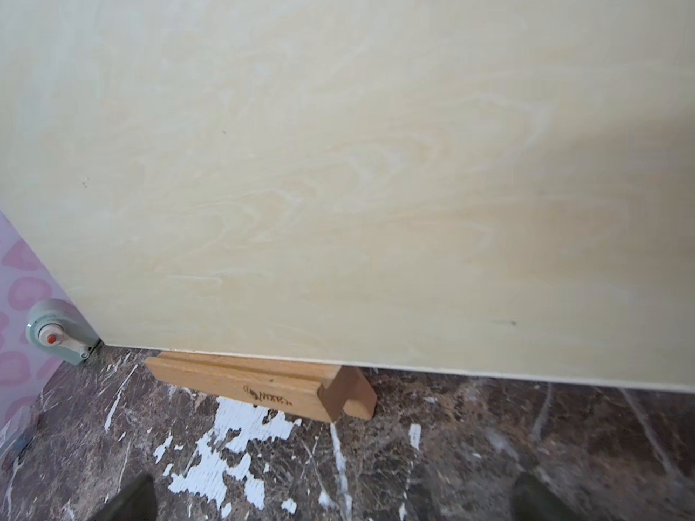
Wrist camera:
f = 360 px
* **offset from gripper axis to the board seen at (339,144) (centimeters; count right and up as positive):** -0.2, 6.4
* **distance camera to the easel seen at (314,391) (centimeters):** 16.7
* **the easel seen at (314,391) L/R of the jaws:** left
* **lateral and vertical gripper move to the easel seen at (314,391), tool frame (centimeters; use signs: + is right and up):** -1.3, -4.1
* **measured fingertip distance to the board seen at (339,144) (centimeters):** 8.5
